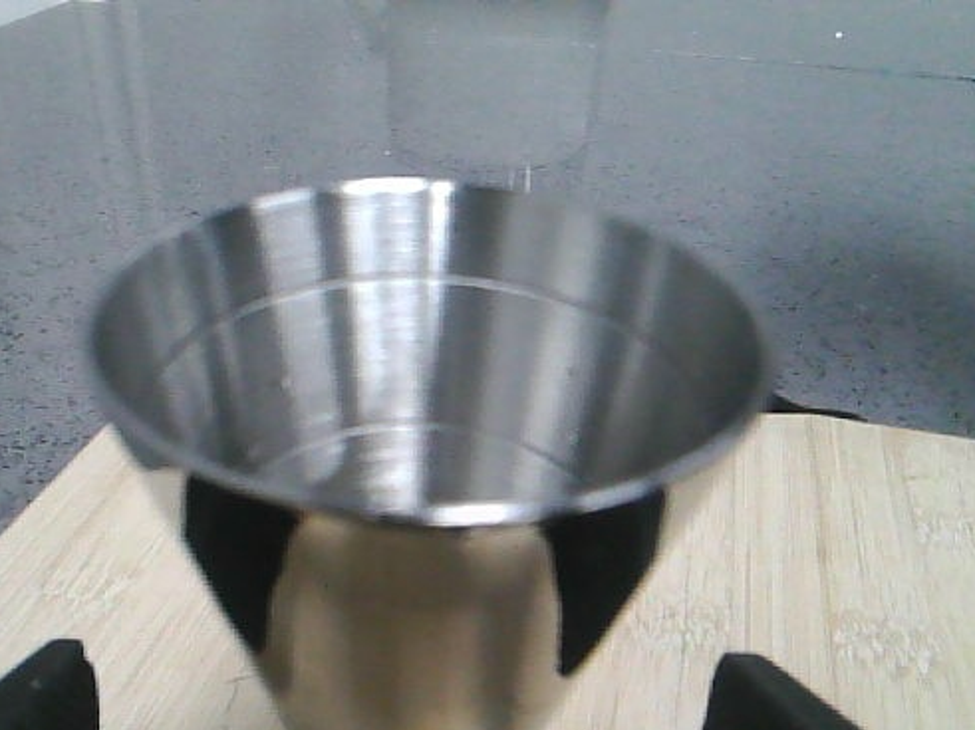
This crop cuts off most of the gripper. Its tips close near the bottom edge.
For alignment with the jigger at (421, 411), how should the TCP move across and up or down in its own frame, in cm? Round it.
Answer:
Move the gripper 0 centimeters to the right and 4 centimeters up.
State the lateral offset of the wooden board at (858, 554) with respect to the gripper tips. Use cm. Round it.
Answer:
Roughly 10 centimeters to the right.
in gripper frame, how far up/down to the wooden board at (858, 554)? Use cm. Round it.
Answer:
The gripper's vertical error to the wooden board at (858, 554), expressed in its own frame, is 3 centimeters down.
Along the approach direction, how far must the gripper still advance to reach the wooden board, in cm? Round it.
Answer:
10 centimeters.
